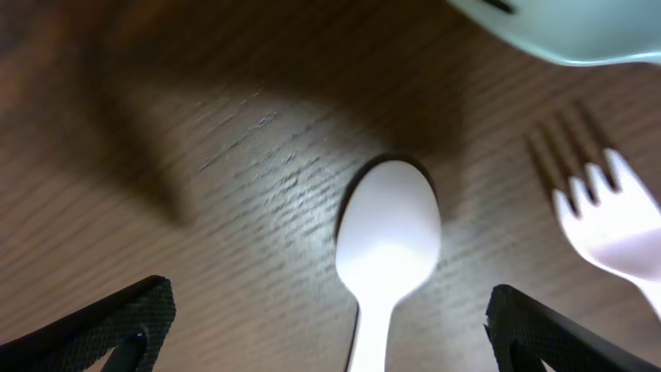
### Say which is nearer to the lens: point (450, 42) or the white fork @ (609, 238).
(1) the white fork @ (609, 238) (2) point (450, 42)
2

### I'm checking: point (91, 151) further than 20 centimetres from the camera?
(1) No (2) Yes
1

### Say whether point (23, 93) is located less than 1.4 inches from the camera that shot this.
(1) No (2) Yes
1

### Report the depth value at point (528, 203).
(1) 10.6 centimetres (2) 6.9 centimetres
1

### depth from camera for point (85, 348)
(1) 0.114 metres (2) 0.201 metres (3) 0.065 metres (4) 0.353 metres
3

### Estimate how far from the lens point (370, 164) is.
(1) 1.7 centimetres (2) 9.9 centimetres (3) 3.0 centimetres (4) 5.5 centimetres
2

